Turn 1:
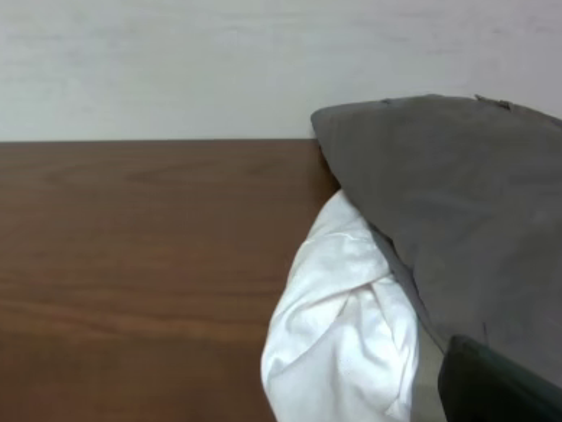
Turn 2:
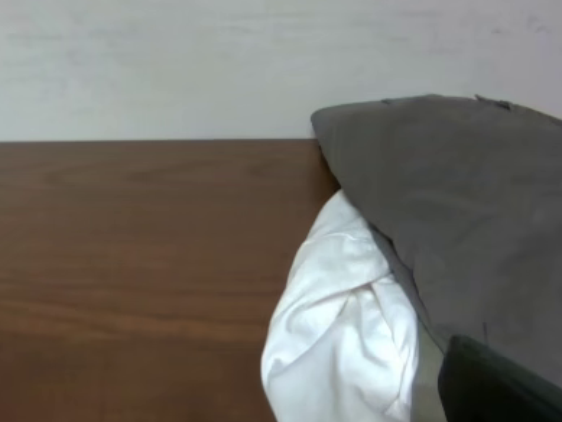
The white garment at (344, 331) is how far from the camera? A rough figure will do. 12 in
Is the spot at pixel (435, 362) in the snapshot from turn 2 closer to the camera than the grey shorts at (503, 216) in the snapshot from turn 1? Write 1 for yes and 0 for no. 1
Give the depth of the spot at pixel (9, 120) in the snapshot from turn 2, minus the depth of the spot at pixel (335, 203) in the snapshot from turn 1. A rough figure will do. 6 in
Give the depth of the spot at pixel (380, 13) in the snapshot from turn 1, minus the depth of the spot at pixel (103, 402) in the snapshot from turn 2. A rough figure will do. 11 in
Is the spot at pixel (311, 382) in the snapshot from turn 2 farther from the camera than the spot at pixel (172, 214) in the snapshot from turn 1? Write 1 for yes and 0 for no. 0
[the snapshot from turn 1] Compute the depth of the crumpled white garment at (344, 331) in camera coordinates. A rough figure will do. 12 in
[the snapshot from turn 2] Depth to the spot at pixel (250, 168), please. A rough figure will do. 22 in
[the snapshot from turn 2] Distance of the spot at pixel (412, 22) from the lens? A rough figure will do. 22 in
